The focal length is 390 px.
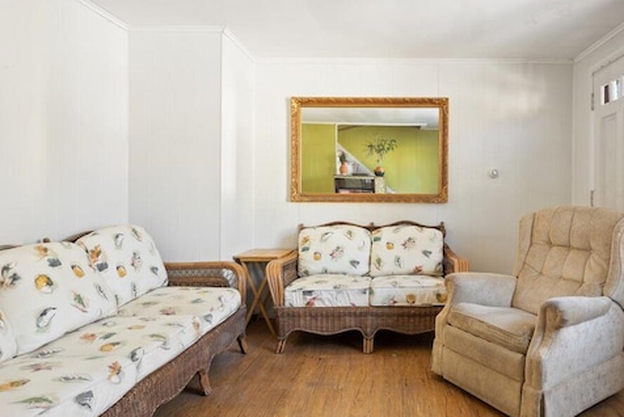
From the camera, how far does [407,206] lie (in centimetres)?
361

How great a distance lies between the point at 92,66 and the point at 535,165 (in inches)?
147

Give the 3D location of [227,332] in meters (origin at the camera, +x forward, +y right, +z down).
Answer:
(2.56, -0.53, 0.80)

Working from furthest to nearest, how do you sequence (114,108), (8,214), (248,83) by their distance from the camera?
(248,83)
(114,108)
(8,214)

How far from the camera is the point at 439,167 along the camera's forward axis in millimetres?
3550

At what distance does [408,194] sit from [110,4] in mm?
2756

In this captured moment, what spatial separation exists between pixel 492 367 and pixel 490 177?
2.05m

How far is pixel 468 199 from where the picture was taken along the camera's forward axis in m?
3.55

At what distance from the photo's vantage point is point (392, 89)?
142 inches

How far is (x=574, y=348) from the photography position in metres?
1.83

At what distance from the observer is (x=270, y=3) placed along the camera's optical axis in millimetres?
2635

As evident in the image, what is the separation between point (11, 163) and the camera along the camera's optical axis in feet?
7.32

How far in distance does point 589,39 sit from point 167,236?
3763 millimetres

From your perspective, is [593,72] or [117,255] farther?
[593,72]

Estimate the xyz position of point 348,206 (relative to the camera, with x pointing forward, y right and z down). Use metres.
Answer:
(3.70, 0.36, -0.02)

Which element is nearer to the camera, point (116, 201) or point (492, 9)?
point (492, 9)

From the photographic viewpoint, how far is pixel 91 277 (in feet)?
7.36

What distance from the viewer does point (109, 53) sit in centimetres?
299

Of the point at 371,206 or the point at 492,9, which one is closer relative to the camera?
the point at 492,9

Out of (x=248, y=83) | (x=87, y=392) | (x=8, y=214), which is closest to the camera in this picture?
(x=87, y=392)

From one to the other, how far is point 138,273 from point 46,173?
2.64ft

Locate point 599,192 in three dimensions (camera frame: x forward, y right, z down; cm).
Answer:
(302, 238, -14)

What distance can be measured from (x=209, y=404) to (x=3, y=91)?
6.56ft
